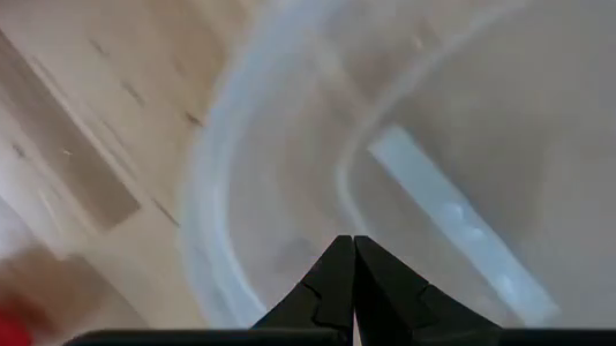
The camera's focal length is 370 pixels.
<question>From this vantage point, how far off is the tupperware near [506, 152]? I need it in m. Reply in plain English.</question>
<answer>The tupperware near [506, 152] has a depth from the camera of 0.117 metres.</answer>
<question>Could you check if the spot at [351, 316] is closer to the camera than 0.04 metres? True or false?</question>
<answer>False</answer>
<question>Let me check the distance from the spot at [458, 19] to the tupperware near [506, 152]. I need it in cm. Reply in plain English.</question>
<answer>The distance from the spot at [458, 19] to the tupperware near [506, 152] is 4.4 centimetres.</answer>
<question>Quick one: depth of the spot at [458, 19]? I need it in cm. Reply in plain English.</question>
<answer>Looking through the camera, the spot at [458, 19] is about 11.0 centimetres away.</answer>
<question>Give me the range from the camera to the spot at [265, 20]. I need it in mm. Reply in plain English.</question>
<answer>Measured from the camera, the spot at [265, 20] is 116 millimetres away.</answer>
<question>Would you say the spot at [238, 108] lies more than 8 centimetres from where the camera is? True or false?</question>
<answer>True</answer>
